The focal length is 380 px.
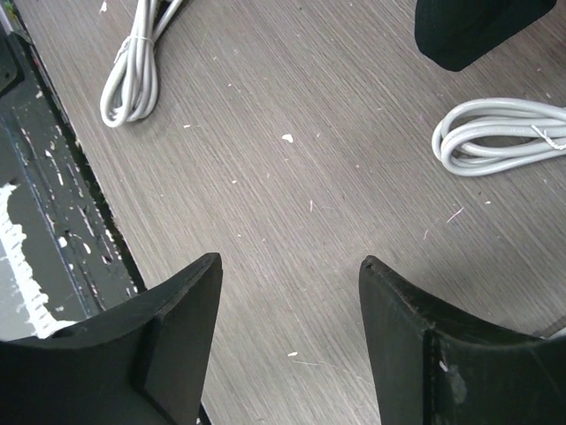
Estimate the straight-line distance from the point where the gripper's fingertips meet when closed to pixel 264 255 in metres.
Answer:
0.186

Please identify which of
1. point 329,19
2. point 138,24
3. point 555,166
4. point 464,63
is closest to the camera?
point 464,63

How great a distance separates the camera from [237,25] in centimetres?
37.4

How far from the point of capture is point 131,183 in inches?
15.38

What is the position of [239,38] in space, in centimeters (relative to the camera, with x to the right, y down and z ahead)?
(-4.2, -16.8, 37.2)

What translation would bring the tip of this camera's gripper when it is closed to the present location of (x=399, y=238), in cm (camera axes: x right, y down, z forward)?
(9.0, 0.1, 14.9)

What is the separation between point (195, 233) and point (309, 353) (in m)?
0.149

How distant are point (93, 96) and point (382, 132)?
31.5cm

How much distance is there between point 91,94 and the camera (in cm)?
42.4

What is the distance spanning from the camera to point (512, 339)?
0.067 m

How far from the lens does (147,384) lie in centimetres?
7.9

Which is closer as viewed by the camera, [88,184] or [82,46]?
[88,184]

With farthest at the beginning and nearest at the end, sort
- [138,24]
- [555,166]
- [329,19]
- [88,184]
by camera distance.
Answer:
1. [88,184]
2. [138,24]
3. [329,19]
4. [555,166]

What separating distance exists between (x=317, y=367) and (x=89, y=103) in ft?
1.185

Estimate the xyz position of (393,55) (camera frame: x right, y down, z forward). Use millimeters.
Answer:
(94, -132, 319)

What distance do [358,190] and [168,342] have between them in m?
0.246

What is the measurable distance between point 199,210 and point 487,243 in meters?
0.245

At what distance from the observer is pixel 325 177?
1.066ft

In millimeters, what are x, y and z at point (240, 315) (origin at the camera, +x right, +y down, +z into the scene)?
(-37, 90, 334)

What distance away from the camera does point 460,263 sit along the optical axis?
0.924ft

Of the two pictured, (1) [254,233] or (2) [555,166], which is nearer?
(2) [555,166]

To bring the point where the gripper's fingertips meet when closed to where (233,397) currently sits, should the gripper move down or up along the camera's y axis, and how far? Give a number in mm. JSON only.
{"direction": "down", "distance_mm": 139}

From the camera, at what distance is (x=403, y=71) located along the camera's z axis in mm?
315

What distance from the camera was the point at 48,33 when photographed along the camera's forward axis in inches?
18.12

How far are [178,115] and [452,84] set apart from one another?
0.252 metres

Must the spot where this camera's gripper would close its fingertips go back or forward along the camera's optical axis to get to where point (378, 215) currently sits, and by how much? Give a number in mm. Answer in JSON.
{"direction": "forward", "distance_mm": 157}

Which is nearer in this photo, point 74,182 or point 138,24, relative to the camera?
point 138,24
